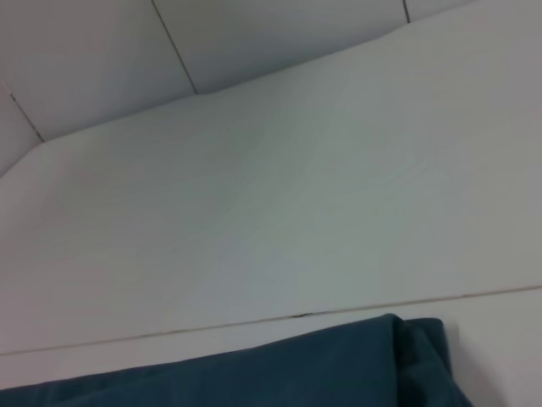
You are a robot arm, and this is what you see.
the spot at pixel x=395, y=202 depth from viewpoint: 0.44 m.
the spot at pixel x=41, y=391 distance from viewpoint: 0.42 m.
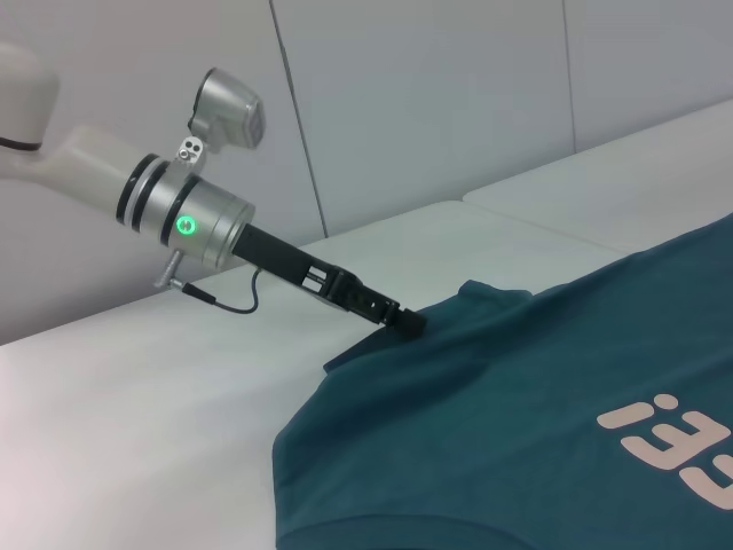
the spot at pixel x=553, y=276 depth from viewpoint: 0.63 m.
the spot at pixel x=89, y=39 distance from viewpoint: 0.73 m.
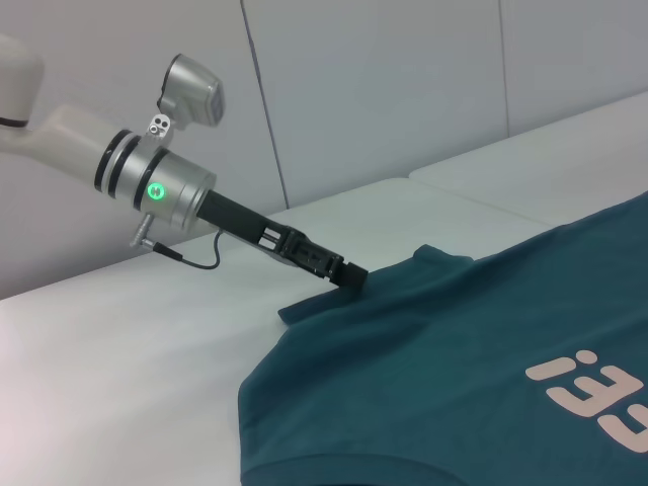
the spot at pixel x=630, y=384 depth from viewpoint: 0.39 m.
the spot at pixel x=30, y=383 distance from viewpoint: 0.55 m.
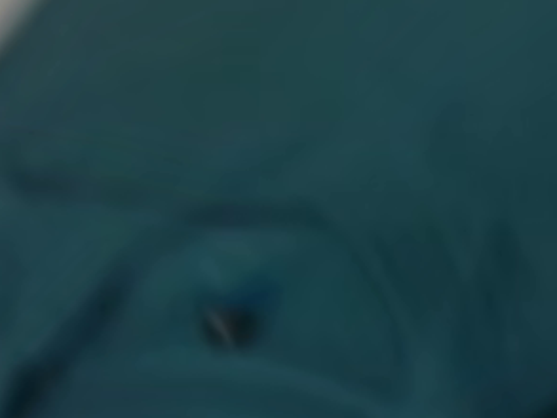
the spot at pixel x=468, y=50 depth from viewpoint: 0.43 m.
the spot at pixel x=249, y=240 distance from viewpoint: 0.41 m.
